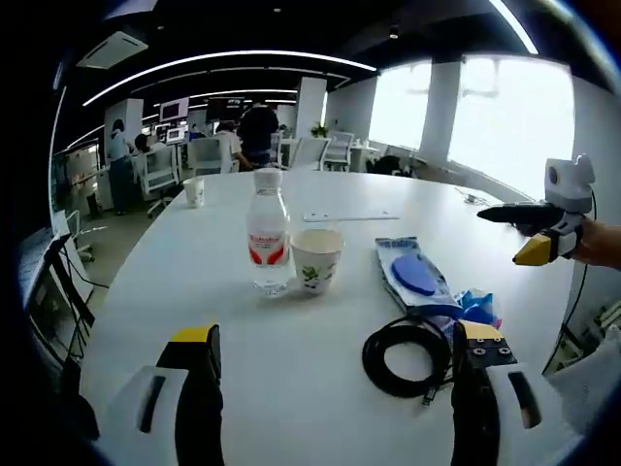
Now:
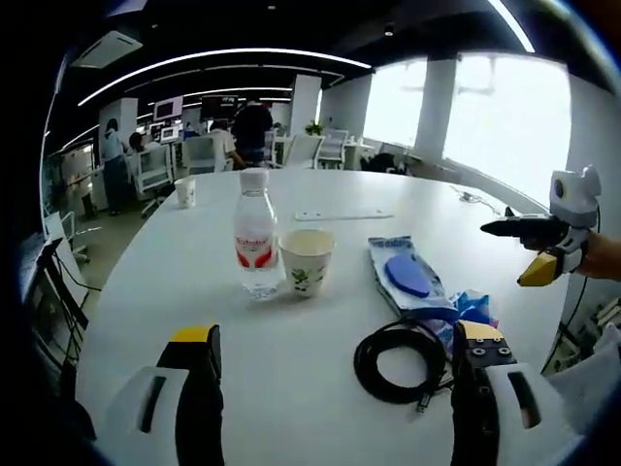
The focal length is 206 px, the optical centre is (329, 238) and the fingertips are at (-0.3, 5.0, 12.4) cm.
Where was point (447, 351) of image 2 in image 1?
[452, 348]
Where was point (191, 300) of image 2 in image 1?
[200, 297]
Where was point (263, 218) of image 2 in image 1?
[276, 217]
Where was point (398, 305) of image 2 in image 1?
[405, 302]
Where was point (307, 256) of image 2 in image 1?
[318, 254]
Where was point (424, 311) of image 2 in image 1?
[429, 307]
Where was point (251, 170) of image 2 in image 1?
[264, 170]
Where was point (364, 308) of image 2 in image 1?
[371, 305]
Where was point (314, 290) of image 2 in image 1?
[323, 288]
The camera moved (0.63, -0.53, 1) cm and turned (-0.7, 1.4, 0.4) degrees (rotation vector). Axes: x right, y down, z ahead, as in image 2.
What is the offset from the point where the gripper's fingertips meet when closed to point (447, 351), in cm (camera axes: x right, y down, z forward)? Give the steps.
Match in image 1: (452, 348)
Lens distortion: too large to triangulate
Estimated depth ≈ 20.3 cm
Right of the camera ≈ 15.3 cm
Down from the camera ≈ 14.6 cm
From the fingertips = (right, down, depth) - fingertips = (15.3, 14.6, 20.3) - (-0.3, 5.0, 12.4) = (15.6, 9.6, 7.9) cm
Between the fingers? no
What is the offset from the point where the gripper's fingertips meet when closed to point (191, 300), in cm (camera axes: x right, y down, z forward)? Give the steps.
Match in image 1: (200, 297)
Lens distortion: too large to triangulate
Estimated depth ≈ 24.7 cm
Right of the camera ≈ -20.5 cm
Down from the camera ≈ 9.2 cm
From the fingertips = (right, down, depth) - fingertips = (-20.5, 9.2, 24.7) - (-0.3, 5.0, 12.4) = (-20.2, 4.2, 12.3) cm
Between the fingers? no
